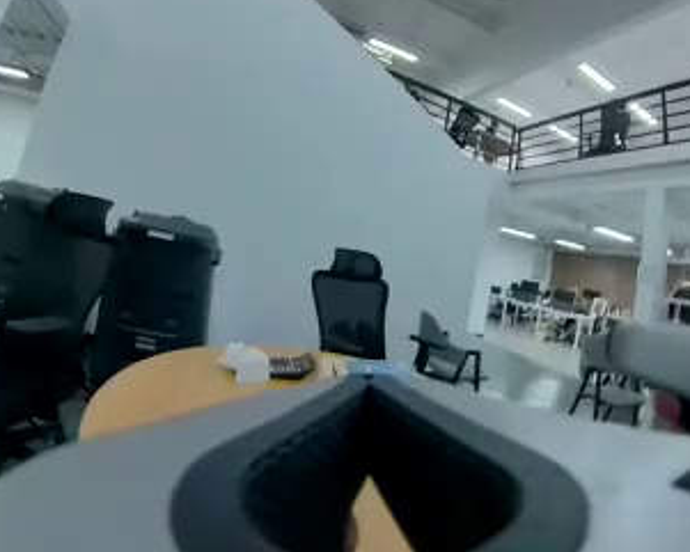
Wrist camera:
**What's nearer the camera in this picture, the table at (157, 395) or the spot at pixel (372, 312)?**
the table at (157, 395)

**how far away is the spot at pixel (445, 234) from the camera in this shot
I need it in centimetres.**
about 293.4cm

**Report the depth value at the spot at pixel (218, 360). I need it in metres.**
about 0.971m

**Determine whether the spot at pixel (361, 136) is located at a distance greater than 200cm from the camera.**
yes

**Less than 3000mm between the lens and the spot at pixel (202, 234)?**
yes

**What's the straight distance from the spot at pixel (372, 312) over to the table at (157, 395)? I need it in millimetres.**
about 1382mm

